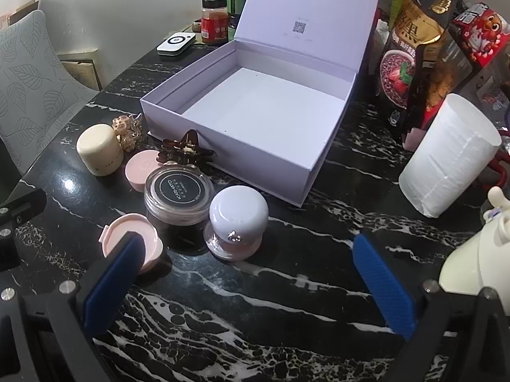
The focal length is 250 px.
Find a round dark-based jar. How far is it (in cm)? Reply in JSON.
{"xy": [180, 194], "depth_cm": 21.6}
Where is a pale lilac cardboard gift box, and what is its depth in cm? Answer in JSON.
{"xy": [267, 100], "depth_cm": 37.3}
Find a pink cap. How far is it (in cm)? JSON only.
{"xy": [141, 164], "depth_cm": 26.3}
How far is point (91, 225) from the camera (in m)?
0.232
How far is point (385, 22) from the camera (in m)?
0.405
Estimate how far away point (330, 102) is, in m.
0.375
